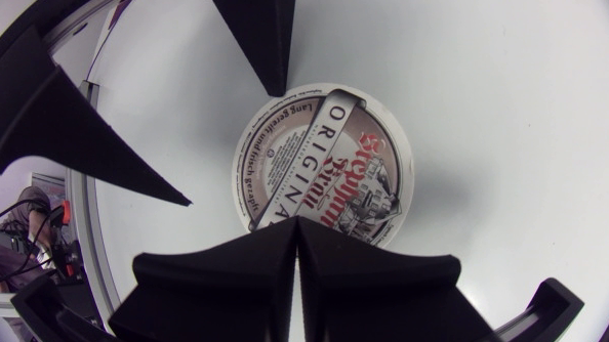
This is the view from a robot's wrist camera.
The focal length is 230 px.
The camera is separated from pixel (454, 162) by 9.6 cm.
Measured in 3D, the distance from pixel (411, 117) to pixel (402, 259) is 7.5 cm.
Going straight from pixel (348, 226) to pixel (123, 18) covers 57.2 cm.
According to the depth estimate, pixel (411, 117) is 10.5 cm from the camera.
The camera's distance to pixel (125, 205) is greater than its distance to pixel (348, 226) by 8.0 cm.
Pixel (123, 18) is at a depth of 30.3 cm.
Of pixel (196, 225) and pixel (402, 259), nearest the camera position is pixel (402, 259).
